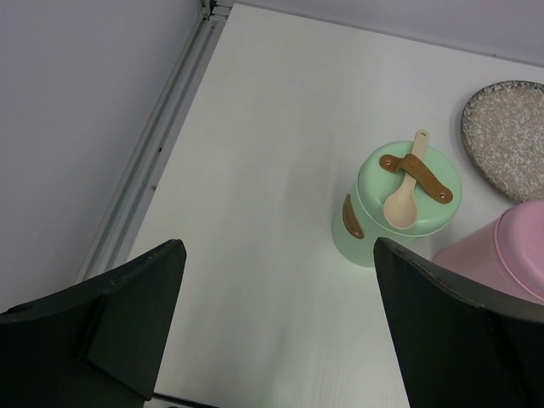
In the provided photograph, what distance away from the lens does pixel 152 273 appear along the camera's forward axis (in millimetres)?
113

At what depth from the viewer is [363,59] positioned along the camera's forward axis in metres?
0.638

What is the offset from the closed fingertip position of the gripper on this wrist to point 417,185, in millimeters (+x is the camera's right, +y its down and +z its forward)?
(144, -38, 189)

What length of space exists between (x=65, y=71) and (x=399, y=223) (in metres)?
0.402

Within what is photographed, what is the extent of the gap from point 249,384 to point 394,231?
0.253 m

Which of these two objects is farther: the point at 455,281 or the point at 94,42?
the point at 94,42

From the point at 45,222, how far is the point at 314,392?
384 millimetres

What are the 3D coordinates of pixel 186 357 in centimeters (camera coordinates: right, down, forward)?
(-11.1, 18.9, 40.8)

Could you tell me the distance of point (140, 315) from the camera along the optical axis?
10.4cm

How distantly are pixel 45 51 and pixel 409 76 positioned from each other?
0.576m

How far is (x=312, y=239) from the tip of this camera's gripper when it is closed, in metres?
0.337

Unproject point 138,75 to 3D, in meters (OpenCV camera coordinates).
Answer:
(-0.220, -0.207, 0.527)

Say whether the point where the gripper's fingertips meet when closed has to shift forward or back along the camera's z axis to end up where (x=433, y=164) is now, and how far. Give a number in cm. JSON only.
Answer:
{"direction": "forward", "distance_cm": 20.5}

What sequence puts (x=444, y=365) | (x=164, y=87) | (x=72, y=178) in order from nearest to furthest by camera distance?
(x=444, y=365)
(x=72, y=178)
(x=164, y=87)

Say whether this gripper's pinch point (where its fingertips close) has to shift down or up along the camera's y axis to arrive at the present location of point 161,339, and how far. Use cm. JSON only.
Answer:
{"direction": "down", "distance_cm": 3.1}

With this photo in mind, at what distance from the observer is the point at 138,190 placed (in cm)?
51.8

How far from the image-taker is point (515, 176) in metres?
0.539

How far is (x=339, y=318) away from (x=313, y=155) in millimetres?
254

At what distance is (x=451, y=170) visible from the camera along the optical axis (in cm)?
35.2

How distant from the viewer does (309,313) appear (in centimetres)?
43.9

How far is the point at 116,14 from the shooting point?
1.443 feet

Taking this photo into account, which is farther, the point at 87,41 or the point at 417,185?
the point at 87,41

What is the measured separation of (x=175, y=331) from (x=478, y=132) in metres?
0.579

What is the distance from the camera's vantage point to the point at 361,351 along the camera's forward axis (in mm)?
423

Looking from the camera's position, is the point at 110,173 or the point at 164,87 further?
the point at 164,87

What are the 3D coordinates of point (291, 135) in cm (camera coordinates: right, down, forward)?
(2.6, -11.5, 55.5)

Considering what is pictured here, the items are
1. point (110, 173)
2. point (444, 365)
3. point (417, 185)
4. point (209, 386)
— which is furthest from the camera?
point (110, 173)
